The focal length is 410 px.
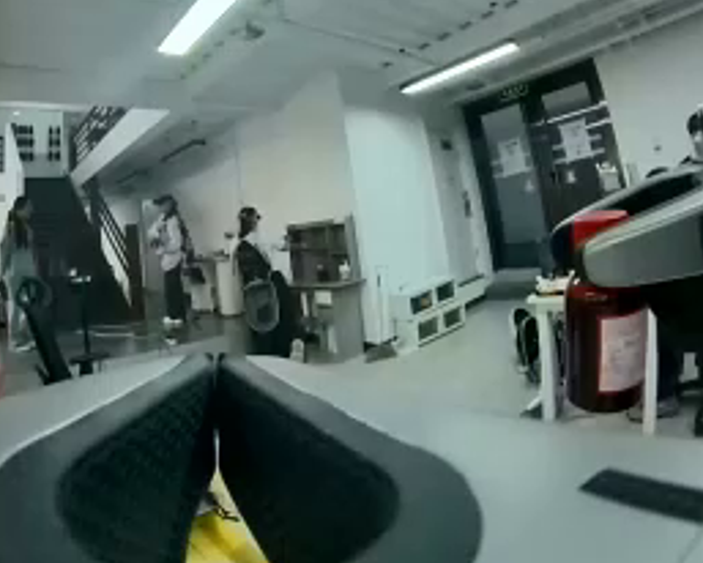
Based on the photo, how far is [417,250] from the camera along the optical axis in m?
4.494

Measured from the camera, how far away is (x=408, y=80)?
3754mm

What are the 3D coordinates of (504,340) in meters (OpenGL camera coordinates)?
(1.340, -0.539, -3.891)

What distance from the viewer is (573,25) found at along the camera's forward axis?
11.803 ft

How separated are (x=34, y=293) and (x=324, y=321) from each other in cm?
270.5

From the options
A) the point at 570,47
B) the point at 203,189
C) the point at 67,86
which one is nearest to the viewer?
the point at 67,86

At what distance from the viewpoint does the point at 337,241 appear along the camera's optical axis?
405.5 cm

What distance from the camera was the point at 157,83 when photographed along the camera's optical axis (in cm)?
318.4

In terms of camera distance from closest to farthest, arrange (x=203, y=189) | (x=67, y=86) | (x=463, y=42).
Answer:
(x=67, y=86) < (x=463, y=42) < (x=203, y=189)

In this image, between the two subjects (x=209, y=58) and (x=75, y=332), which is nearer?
(x=209, y=58)

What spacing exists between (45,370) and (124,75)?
105.32 inches

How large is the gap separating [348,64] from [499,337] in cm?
294.2

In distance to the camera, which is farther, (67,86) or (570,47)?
(570,47)

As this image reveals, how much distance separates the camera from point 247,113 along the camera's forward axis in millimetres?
4486

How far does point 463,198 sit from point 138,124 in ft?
13.424

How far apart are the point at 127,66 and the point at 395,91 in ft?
9.483

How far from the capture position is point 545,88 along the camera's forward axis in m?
4.795

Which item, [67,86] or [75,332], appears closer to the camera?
[67,86]

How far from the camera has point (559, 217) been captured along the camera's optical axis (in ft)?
16.789

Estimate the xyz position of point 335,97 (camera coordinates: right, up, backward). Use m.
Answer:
(-0.089, 1.745, -3.769)

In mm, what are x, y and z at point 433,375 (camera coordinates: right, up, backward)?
(631, -723, -3414)

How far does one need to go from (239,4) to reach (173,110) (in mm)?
1465

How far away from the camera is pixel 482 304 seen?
17.216ft
